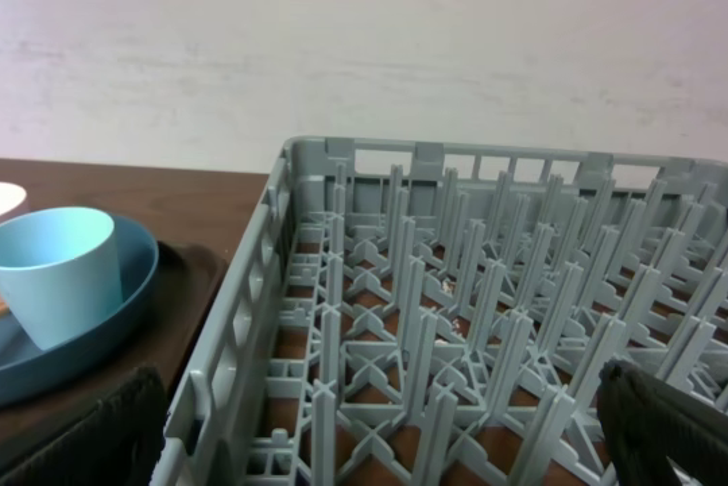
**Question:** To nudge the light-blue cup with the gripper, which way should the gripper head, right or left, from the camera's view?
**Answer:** Left

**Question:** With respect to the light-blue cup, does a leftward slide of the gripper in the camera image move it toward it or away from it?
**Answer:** Toward it

